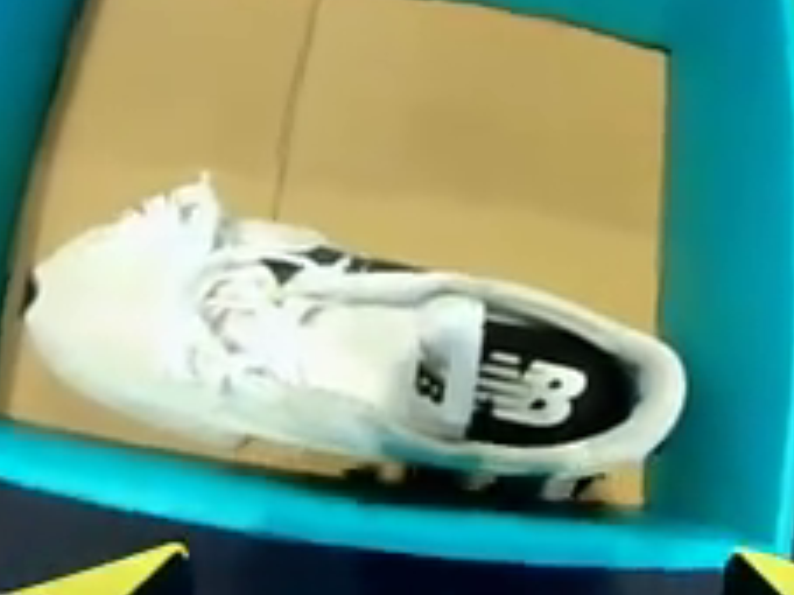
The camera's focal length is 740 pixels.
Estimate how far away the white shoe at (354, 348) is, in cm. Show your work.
True size ≈ 8.0 cm
Edge pixels: (319, 456), (384, 260)
Size in pixels = sqrt((384 - 319)^2 + (456 - 260)^2) = 206 px
Depth = focal length * true size / size in pixels = 740 * 8.0 / 206 = 28.7 cm
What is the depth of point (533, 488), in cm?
34.3
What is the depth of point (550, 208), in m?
0.394
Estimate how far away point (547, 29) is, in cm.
41.0
